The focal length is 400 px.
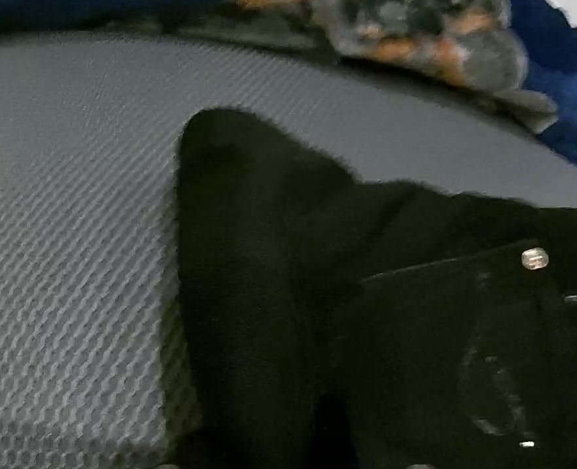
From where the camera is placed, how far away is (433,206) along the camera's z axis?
0.161m

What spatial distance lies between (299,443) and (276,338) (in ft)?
0.100

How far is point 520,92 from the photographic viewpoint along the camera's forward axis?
28.3 cm

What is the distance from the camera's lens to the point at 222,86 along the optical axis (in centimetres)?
23.5

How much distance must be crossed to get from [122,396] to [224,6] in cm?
23.8

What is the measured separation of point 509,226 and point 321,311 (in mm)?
107

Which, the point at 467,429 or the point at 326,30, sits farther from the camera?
the point at 326,30

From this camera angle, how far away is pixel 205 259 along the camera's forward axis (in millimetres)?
118

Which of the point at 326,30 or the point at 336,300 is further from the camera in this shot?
the point at 326,30

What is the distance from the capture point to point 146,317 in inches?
5.56

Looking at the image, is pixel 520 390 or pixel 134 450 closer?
pixel 134 450

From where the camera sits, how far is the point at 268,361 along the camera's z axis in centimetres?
10.7

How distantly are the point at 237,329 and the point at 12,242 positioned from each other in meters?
0.110

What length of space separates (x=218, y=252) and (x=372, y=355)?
6.0cm

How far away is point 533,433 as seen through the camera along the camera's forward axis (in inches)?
4.86

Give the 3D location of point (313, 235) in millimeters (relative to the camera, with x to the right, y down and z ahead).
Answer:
(8, 0, 134)

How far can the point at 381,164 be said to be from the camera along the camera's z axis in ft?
0.758

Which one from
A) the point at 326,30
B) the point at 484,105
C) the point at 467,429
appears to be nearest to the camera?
the point at 467,429

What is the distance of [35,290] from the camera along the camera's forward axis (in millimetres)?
134

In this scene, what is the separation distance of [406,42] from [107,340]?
0.266m

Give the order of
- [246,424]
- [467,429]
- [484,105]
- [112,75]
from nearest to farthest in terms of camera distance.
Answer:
1. [246,424]
2. [467,429]
3. [112,75]
4. [484,105]

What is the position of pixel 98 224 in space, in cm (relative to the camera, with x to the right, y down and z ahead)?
(-8.0, -0.6, 15.8)

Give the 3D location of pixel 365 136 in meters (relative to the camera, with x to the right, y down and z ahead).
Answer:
(0.047, -0.061, 0.242)
